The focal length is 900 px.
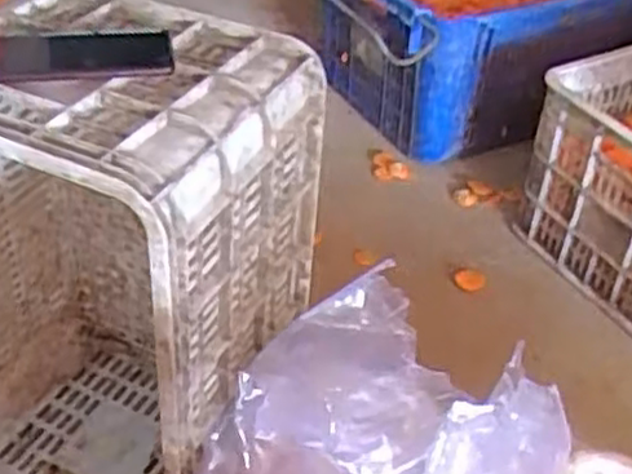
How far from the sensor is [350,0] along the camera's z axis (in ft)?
4.684

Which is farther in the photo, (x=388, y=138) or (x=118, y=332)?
(x=388, y=138)

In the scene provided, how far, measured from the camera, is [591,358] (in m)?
1.256

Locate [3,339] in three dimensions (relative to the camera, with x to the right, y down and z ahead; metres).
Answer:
(-0.362, 0.118, 1.009)

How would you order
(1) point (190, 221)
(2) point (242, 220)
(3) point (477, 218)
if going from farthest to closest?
1. (3) point (477, 218)
2. (2) point (242, 220)
3. (1) point (190, 221)

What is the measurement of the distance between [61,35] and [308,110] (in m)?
0.225

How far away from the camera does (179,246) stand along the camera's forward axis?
0.641 m

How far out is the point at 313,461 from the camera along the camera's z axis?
0.753 m

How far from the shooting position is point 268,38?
2.586ft

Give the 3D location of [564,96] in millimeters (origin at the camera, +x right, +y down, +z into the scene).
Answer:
(311, -178, 1169)

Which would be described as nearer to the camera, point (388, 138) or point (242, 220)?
point (242, 220)

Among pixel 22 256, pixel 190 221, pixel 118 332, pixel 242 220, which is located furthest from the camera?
pixel 118 332

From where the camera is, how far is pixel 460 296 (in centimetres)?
126.0

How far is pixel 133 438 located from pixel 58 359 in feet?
0.515

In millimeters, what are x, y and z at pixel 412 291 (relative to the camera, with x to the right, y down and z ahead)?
(134, 76, 1272)

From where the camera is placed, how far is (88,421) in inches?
40.71

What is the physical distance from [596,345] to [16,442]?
0.781m

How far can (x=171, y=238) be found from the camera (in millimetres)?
622

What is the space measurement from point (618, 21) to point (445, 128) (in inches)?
11.97

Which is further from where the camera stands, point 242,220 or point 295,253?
point 295,253

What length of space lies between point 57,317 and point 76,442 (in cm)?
16.8

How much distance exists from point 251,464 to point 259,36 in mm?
375

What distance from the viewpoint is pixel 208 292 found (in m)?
0.713
